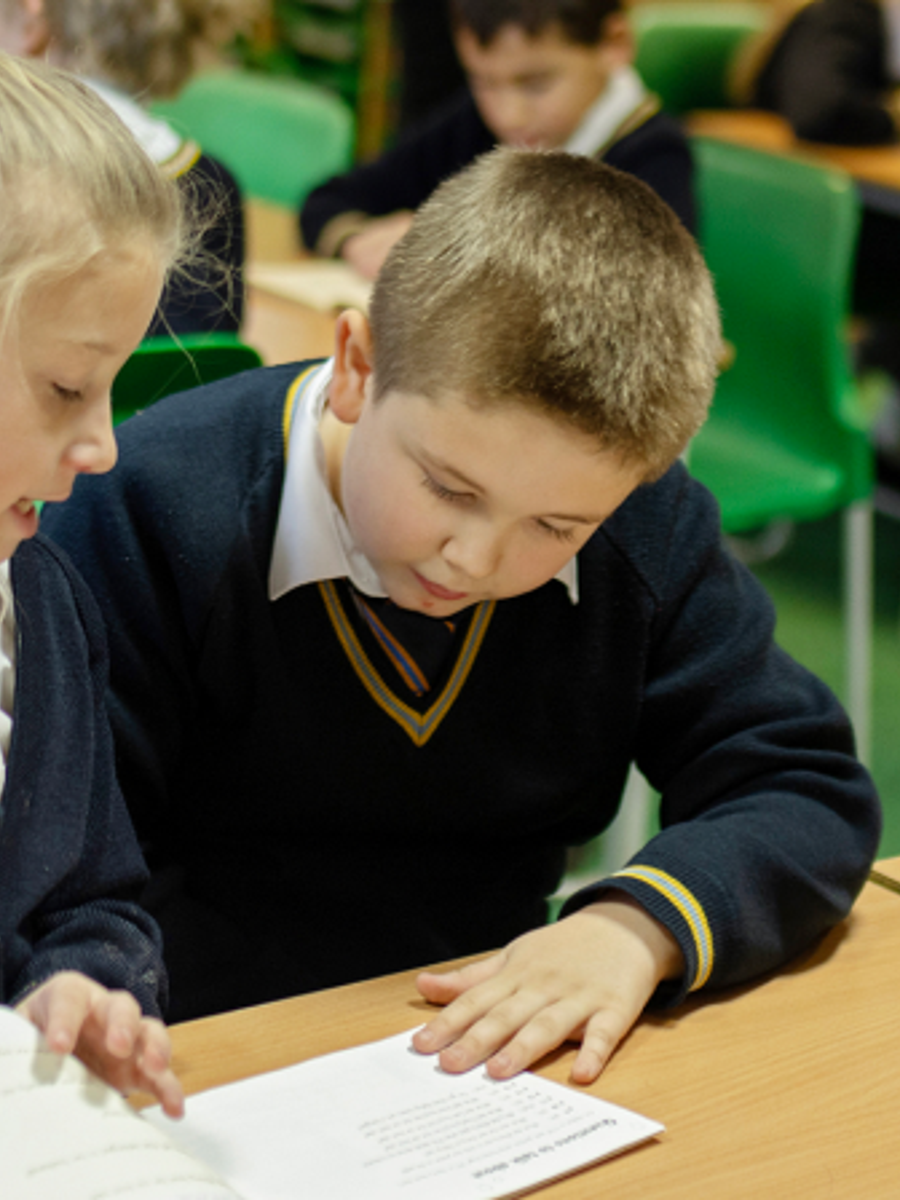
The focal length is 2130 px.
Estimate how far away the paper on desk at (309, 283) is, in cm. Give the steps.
Opposite edges: (246, 278), (371, 291)
Real span ≈ 15.5 cm
Span in pixels = √((371 − 246)² + (291 − 278)²) = 126 px
Depth = focal length × real span / span in pixels = 2130 × 15.5 / 126 = 262.0 cm
